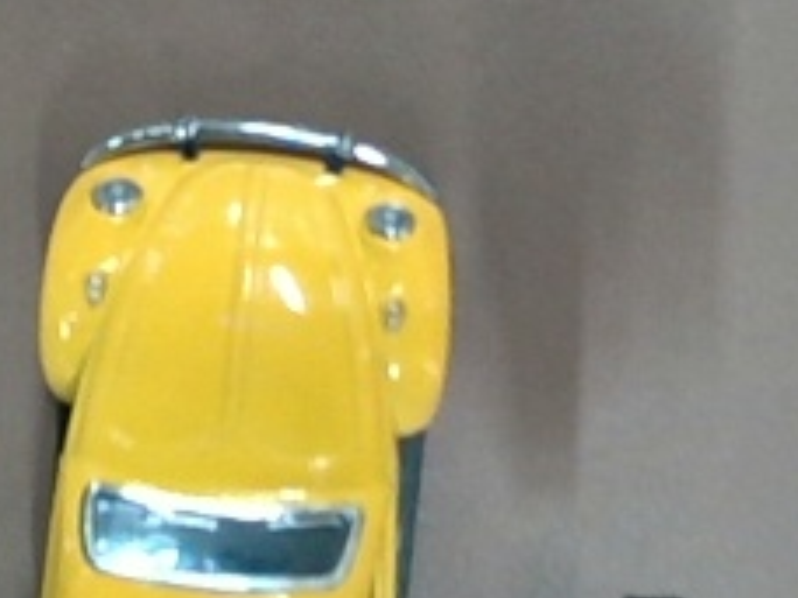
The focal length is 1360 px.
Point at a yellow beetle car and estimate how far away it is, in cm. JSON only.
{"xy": [229, 529], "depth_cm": 14.3}
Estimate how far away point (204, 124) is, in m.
0.165
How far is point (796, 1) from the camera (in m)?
0.166
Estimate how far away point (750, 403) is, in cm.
17.3
